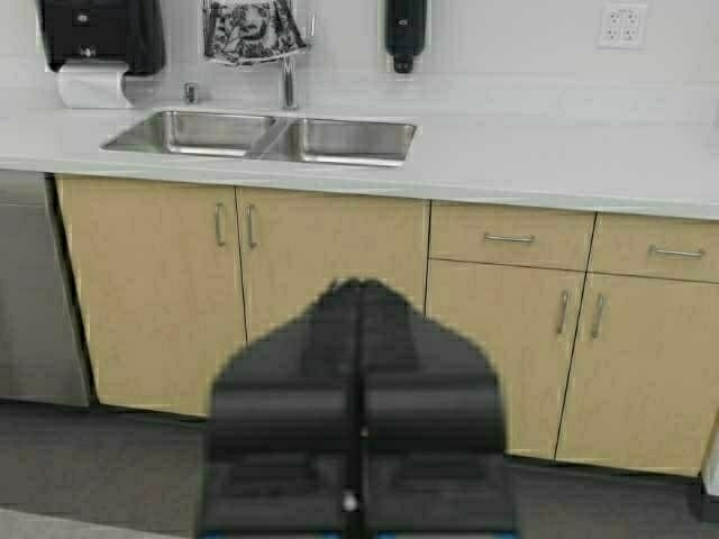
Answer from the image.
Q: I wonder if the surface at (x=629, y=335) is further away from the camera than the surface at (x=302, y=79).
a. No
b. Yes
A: a. No
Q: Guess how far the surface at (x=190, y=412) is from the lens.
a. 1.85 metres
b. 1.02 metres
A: a. 1.85 metres
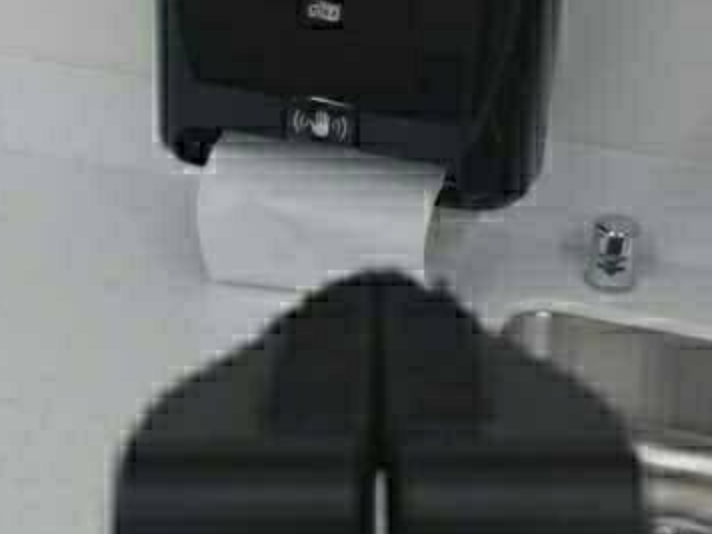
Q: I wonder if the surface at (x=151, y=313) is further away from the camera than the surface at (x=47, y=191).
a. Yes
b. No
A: b. No
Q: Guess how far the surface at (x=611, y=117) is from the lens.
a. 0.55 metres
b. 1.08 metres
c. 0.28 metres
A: b. 1.08 metres
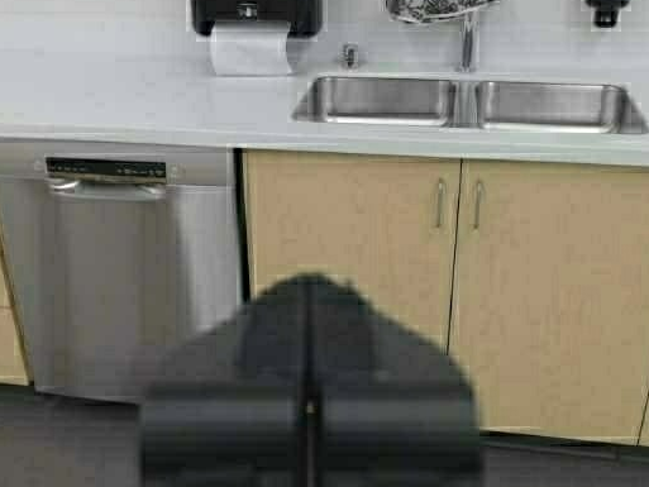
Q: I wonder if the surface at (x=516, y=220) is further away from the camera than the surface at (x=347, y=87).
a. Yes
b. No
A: b. No
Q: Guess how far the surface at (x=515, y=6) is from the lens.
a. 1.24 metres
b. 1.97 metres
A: b. 1.97 metres
